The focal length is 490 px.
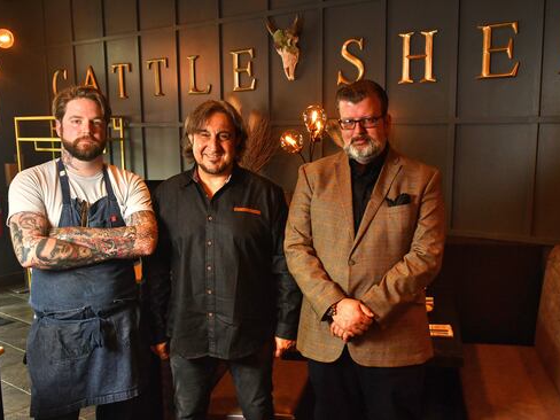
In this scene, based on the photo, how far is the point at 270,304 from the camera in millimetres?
1862

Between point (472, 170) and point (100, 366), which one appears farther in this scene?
point (472, 170)

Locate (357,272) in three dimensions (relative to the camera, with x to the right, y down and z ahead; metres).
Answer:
(0.27, 0.22, 1.69)

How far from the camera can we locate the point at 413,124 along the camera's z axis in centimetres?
371

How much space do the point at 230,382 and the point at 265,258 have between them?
32.0 inches

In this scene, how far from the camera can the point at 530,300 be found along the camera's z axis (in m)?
3.06

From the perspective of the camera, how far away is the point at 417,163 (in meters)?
1.76

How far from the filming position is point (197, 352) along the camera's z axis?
1.78 metres

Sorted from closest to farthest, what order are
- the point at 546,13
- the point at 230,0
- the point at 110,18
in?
the point at 546,13, the point at 230,0, the point at 110,18

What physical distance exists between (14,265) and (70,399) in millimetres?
4714

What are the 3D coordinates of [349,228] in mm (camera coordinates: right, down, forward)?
(243, 66, 1718)

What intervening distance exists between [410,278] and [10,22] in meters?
5.91

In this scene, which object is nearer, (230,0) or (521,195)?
(521,195)

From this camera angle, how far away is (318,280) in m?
1.70

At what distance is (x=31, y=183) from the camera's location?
5.67 feet

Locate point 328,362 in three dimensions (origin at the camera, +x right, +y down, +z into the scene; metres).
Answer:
(0.17, 0.54, 1.74)

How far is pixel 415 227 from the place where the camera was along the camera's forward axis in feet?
5.62

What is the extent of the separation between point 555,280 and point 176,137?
12.4 feet

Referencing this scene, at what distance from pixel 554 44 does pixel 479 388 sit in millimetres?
2200

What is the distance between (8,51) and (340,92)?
17.6ft

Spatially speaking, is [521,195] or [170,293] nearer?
[170,293]

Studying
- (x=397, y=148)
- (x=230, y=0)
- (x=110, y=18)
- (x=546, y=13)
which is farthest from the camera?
(x=110, y=18)

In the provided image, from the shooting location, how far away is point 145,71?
5.17 meters
